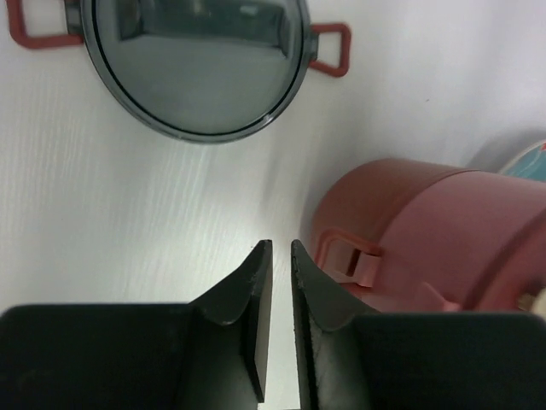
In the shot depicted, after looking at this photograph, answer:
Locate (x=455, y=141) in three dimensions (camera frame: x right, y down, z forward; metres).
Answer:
(0.171, -0.062, 0.317)

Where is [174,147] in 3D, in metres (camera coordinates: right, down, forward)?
(-0.072, -0.041, 0.234)

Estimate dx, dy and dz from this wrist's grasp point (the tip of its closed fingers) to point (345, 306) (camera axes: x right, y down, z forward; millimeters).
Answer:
(15, 5, -71)

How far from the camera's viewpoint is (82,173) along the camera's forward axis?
0.219 meters

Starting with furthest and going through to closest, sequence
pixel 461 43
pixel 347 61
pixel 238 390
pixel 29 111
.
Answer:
pixel 461 43 > pixel 347 61 > pixel 29 111 > pixel 238 390

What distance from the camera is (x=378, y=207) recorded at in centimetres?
20.8

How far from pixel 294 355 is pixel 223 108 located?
0.233 metres

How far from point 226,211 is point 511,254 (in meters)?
0.183

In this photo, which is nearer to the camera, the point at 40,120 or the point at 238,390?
the point at 238,390

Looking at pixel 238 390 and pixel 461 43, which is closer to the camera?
pixel 238 390

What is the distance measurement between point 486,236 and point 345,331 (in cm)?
13.8

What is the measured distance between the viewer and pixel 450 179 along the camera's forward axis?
0.192 metres

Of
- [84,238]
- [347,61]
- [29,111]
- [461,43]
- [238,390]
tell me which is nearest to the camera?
[238,390]

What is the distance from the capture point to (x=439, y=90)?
0.975 ft

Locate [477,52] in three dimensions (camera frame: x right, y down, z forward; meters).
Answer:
(0.183, -0.140, 0.301)

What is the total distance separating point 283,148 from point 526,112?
0.269 meters

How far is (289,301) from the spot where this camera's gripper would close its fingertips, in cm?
16.4

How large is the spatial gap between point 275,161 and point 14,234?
184 millimetres

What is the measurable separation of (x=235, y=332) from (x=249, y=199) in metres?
0.215

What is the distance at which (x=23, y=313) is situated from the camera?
0.116ft

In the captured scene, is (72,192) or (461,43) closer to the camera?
(72,192)

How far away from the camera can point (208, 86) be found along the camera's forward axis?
0.222 m

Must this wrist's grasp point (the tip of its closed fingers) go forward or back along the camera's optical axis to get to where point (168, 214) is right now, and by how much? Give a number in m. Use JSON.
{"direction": "forward", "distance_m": 0.095}

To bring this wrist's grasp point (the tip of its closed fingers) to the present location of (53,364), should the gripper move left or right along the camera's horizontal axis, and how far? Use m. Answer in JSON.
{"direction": "left", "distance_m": 0.022}

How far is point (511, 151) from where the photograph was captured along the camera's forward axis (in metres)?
0.346

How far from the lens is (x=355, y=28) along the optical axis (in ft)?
0.844

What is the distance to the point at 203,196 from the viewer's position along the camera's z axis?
0.250 meters
